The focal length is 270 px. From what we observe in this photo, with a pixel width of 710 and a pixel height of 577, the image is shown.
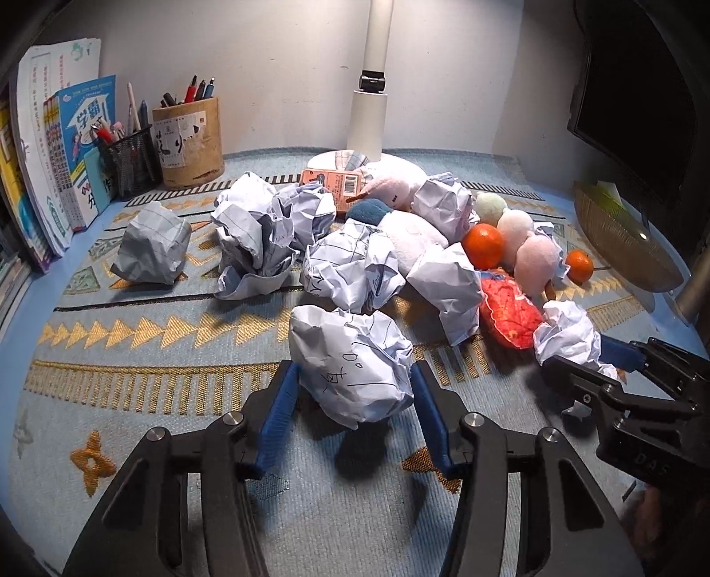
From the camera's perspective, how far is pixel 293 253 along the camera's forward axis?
0.524ft

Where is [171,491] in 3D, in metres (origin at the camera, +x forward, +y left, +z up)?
(0.048, 0.050, -0.054)

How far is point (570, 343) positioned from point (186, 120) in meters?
0.43

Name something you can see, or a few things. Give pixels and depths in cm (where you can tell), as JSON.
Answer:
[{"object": "wooden pen holder", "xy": [189, 140], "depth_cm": 25.8}, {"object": "scribbled paper ball", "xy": [351, 362], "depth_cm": 10.2}, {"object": "mesh pen cup", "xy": [129, 167]}, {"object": "dark monitor", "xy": [639, 102]}]

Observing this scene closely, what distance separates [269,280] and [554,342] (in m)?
0.18

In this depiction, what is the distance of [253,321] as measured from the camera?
16.6 cm

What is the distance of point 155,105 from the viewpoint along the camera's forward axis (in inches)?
10.24

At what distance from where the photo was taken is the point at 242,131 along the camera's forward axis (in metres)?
0.34

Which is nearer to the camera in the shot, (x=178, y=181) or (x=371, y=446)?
(x=371, y=446)

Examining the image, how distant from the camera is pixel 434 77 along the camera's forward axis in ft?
1.05

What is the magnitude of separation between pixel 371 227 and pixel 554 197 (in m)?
0.53

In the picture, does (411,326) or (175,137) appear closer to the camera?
(411,326)

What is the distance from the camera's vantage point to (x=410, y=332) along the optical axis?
0.17 m

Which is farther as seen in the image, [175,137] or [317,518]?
[175,137]

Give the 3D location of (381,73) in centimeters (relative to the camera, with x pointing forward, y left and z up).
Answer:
(26.3, -3.8, 28.7)

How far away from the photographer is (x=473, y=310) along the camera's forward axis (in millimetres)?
149

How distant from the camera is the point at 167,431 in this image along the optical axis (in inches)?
2.61

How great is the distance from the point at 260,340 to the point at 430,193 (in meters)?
0.17
